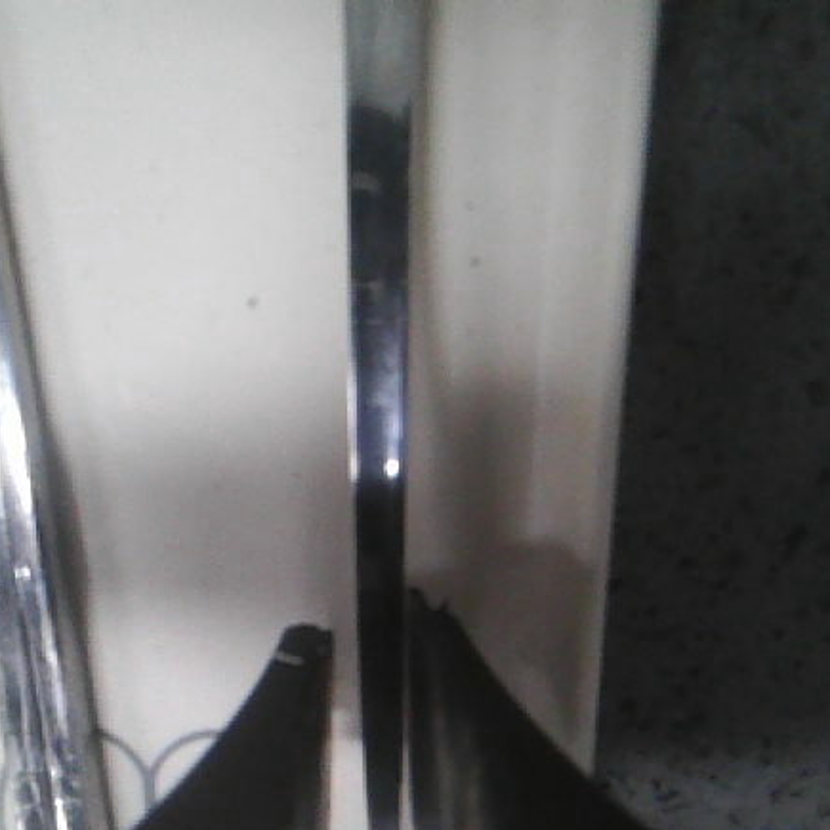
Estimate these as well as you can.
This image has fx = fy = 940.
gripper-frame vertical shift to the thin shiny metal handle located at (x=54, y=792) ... 1.2 inches down.
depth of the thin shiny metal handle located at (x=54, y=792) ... 5.7 inches.
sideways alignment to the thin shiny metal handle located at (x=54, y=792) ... 1.9 inches left.
